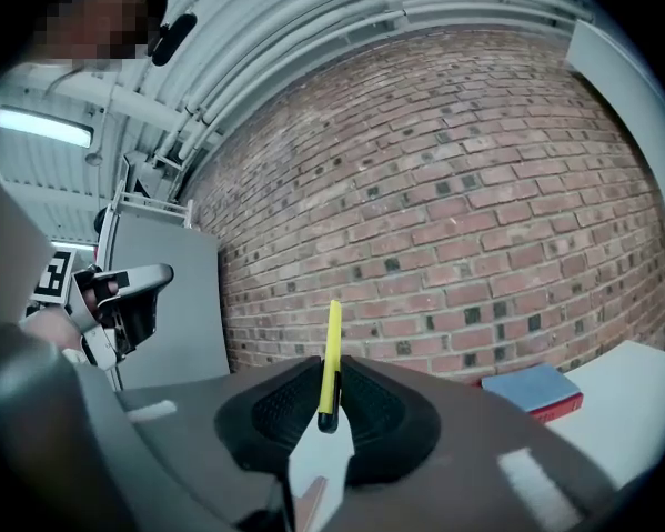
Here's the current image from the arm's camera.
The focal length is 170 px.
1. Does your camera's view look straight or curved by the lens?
Curved, like a fisheye
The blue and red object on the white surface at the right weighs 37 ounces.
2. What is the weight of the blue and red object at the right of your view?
37 ounces
3. For this image, is the camera closer to the utility knife at pixel column 332, row 343 or not, when compared with pixel column 332, row 189? Answer in JSON.
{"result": true}
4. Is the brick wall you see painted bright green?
No, it isn't
5. Pixel column 241, row 277 is how far from the utility knife at pixel column 332, row 343? (in cm) Answer in JSON.
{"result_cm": 79.0}
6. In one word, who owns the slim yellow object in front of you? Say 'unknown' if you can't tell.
Unknown
